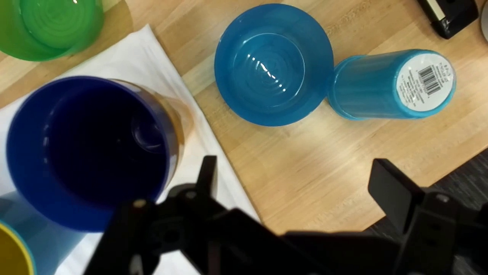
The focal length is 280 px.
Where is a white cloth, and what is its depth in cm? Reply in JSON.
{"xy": [228, 179], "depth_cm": 34.2}
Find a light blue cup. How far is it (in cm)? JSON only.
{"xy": [373, 86], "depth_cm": 23.7}
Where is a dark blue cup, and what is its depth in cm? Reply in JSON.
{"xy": [87, 153], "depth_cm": 21.0}
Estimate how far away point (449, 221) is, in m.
0.09
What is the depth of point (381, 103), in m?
0.23
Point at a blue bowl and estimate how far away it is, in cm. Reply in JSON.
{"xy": [274, 65], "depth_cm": 32.4}
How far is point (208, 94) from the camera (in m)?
0.33
